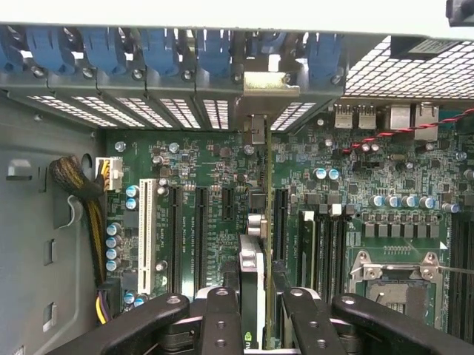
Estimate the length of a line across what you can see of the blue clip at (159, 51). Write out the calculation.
Real span ≈ 1.2 cm
Edge pixels: (143, 54), (176, 49)
Span in the image = √((176 - 143)² + (54 - 49)²) = 33 px
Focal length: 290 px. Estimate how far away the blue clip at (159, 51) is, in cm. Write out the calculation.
Distance = focal length × real span / span in the image = 290 × 1.2 / 33 = 10.5 cm
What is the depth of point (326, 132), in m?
0.23
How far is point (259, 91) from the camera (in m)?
0.12
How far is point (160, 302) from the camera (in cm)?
9.7
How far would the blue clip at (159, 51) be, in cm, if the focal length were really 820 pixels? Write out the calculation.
Distance = focal length × real span / span in the image = 820 × 1.2 / 33 = 29.8 cm
